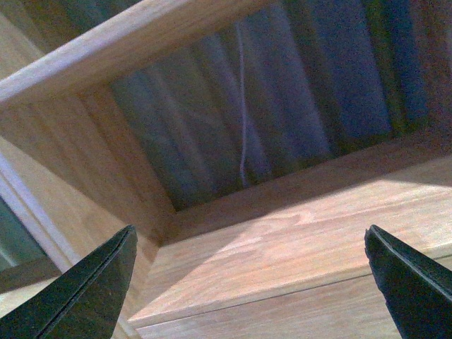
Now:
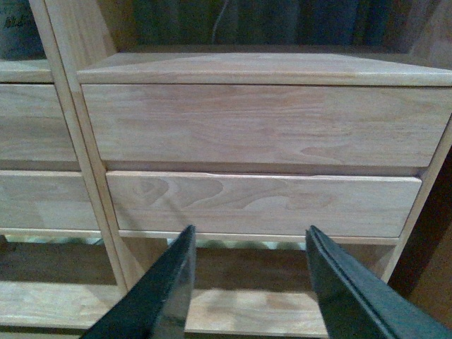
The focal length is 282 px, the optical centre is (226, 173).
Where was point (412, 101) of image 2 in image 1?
out of view
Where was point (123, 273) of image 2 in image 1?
out of view
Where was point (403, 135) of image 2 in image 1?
out of view
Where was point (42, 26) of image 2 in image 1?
hidden
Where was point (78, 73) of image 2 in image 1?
[129, 321]
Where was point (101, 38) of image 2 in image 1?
[141, 254]
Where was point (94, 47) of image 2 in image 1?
[138, 272]
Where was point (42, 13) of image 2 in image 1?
hidden
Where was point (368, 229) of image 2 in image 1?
out of view
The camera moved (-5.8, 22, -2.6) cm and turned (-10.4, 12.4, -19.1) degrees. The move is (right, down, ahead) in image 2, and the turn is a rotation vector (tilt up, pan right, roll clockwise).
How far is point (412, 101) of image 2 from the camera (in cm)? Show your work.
Match in image 1: out of view, so can't triangulate
Depth by eye ≈ 41.3 cm
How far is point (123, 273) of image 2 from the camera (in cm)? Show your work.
Match in image 1: out of view, so can't triangulate
Depth by eye ≈ 66.5 cm
